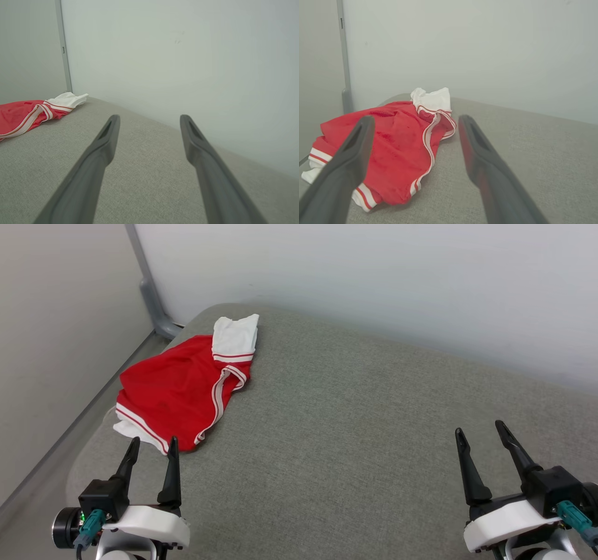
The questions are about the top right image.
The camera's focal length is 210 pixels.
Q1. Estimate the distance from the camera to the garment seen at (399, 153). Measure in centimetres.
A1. 29.9 centimeters

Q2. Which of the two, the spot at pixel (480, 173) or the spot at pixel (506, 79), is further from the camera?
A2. The spot at pixel (506, 79)

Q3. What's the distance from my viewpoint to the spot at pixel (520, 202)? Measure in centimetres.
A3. 6.4 centimeters

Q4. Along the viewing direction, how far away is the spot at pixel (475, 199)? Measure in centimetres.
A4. 27.4 centimeters

